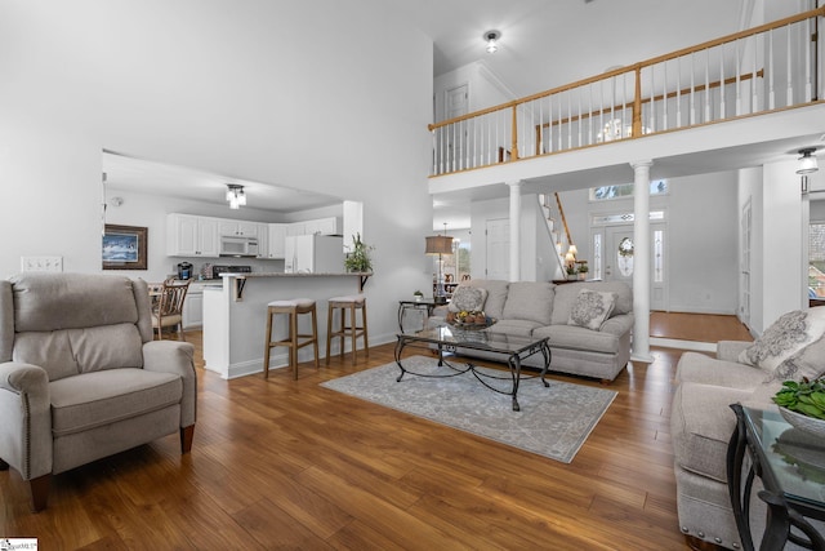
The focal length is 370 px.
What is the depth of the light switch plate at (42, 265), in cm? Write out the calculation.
Edge pixels: (20, 264), (63, 264)
Physical size: about 32.4 cm
Size in the image = 63 - 20 = 43 px
Distance = focal length * physical size / size in the image = 370 * 32.4 / 43 = 278.8 cm
